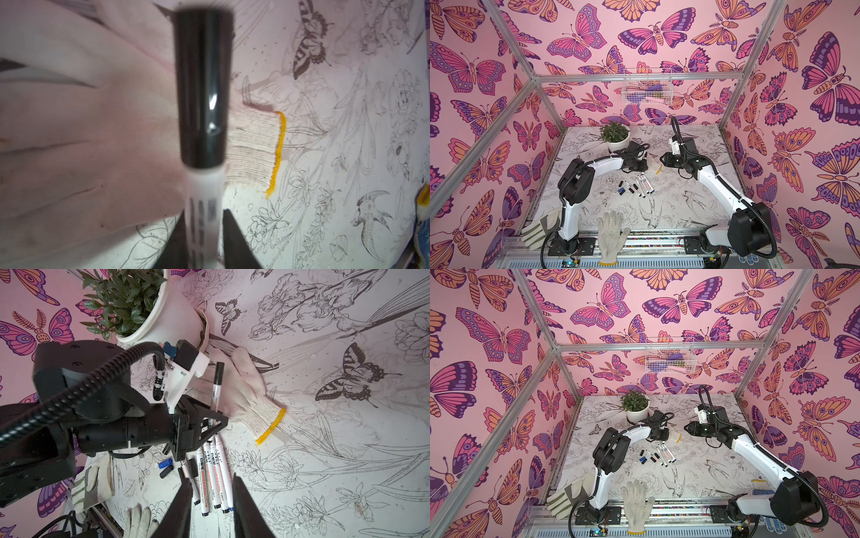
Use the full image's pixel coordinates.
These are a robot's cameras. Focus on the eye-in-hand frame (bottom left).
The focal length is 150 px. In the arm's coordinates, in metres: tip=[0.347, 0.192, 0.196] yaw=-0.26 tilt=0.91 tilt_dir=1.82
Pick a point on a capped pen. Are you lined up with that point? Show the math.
Capped pen: at (216, 390)
Where the gripper would land, going straight down: (272, 465)
Offset right in the image ≈ -0.062 m
Offset up in the image ≈ 0.109 m
Image right, in the arm's axes = (cos(yaw), sin(yaw)) = (cos(-0.26), sin(-0.26)) = (0.966, -0.257)
Image up, in the arm's axes = (-sin(yaw), cos(yaw)) = (0.257, 0.966)
Move = offset right × image right + offset up × image up = -0.062 × (0.966, -0.257) + 0.109 × (0.257, 0.966) = (-0.032, 0.121) m
New position = tip + move = (0.347, 0.192) + (-0.032, 0.121) = (0.315, 0.313) m
Distance to move = √((-0.032)² + 0.121²) = 0.125 m
Lined up (within 0.02 m)? 0.125 ≥ 0.02, so no
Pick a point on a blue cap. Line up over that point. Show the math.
Blue cap: at (165, 463)
Where the gripper would land, going straight down: (272, 465)
Offset right in the image ≈ -0.234 m
Offset up in the image ≈ -0.006 m
Image right, in the arm's axes = (cos(yaw), sin(yaw)) = (cos(-0.26), sin(-0.26)) = (0.966, -0.257)
Image up, in the arm's axes = (-sin(yaw), cos(yaw)) = (0.257, 0.966)
Move = offset right × image right + offset up × image up = -0.234 × (0.966, -0.257) + (-0.006) × (0.257, 0.966) = (-0.228, 0.054) m
New position = tip + move = (0.347, 0.192) + (-0.228, 0.054) = (0.119, 0.246) m
Distance to move = √((-0.228)² + 0.054²) = 0.234 m
Lined up already (within 0.02 m)? 0.234 ≥ 0.02, so no
